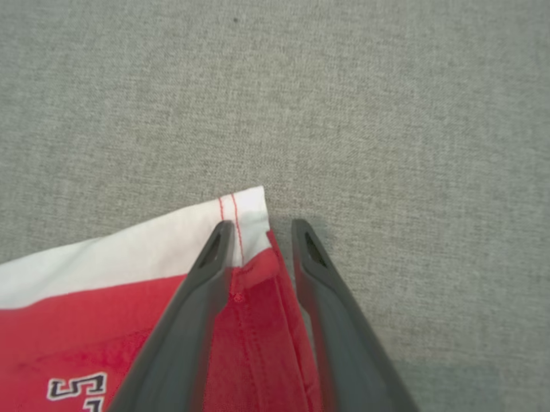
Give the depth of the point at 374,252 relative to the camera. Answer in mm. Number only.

113

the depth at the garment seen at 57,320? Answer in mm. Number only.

100

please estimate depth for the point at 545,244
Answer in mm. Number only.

119

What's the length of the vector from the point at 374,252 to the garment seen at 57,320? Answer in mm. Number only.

126

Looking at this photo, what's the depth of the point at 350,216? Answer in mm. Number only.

114

